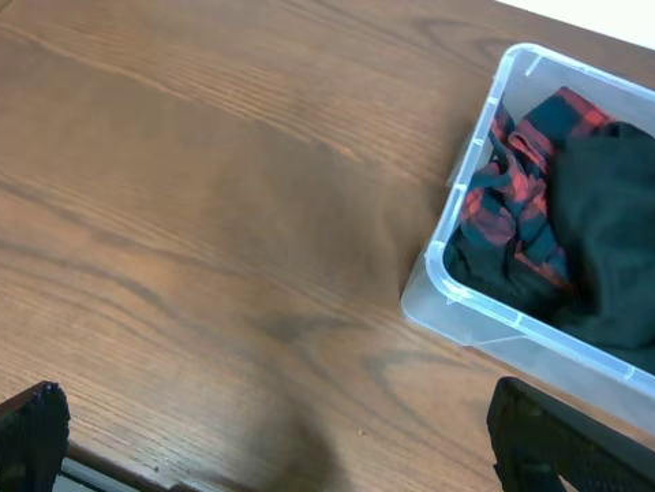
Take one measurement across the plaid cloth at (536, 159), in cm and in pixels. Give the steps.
Real size ≈ 15.5 cm
Opposite edges: (513, 253), (554, 93)
Size in pixels = √((554 − 513)² + (253 − 93)²) = 165 px
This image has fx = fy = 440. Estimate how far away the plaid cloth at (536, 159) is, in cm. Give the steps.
Distance = focal length × real size / size in pixels = 440 × 15.5 / 165 = 41.3 cm
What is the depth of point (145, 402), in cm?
40.0
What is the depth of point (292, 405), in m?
0.41
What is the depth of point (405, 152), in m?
0.52
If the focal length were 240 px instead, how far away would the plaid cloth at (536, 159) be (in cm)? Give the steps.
Distance = focal length × real size / size in pixels = 240 × 15.5 / 165 = 22.5 cm
